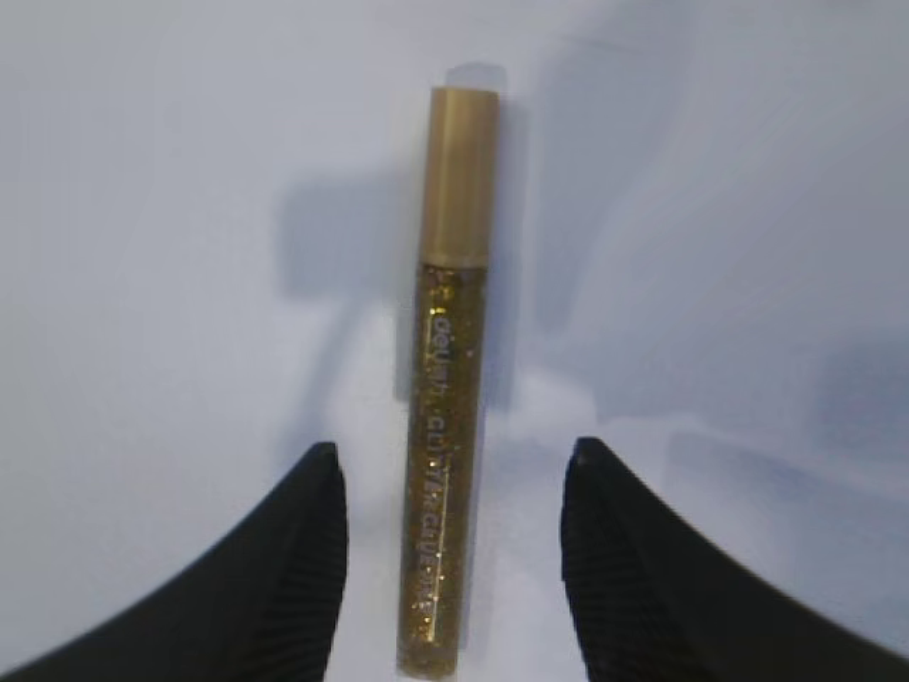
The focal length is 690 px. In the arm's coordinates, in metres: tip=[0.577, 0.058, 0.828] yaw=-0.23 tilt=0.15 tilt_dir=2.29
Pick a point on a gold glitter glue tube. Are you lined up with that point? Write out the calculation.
Gold glitter glue tube: pixel (448, 428)
Going straight down, the gripper lands at: (459, 417)
Gap right in the picture ≈ -0.001 m
Gap up in the picture ≈ -0.002 m
Picture right, in the arm's axes = (cos(yaw), sin(yaw)) = (cos(-0.23), sin(-0.23)) = (0.974, -0.228)
Picture up, in the arm's axes = (-sin(yaw), cos(yaw)) = (0.228, 0.974)
Move = gap right × picture right + gap up × picture up = -0.001 × (0.974, -0.228) + (-0.002) × (0.228, 0.974) = (-0.001, -0.002) m
Target = tip + move = (0.577, 0.058) + (-0.001, -0.002) = (0.576, 0.056) m
Length of the move = √((-0.001)² + (-0.002)²) = 0.002 m
Lined up (within 0.02 m)? 0.002 < 0.02, so yes
